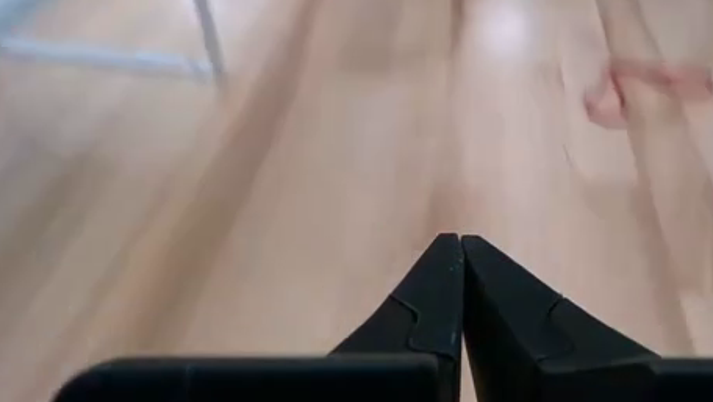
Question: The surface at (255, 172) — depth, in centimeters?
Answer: Approx. 32.8 cm

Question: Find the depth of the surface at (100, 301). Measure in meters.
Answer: Approx. 0.273 m

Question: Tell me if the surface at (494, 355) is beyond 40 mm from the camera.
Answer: Yes

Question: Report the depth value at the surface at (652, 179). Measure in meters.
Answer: Approx. 0.315 m

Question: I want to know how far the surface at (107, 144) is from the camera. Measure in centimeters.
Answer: Approx. 34.6 cm

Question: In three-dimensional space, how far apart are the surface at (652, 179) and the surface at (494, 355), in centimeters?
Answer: Approx. 30.0 cm

